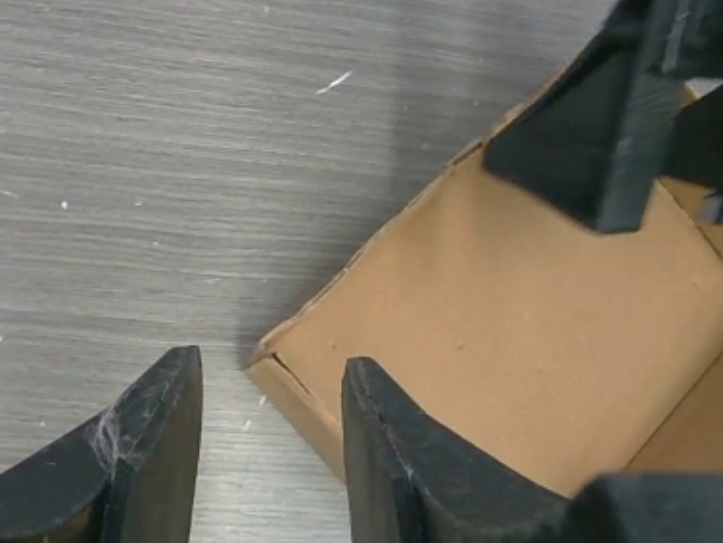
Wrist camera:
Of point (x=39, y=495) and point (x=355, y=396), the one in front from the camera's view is point (x=39, y=495).
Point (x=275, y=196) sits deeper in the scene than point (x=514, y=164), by 9.9 centimetres.
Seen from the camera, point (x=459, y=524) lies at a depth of 6.6 centimetres.
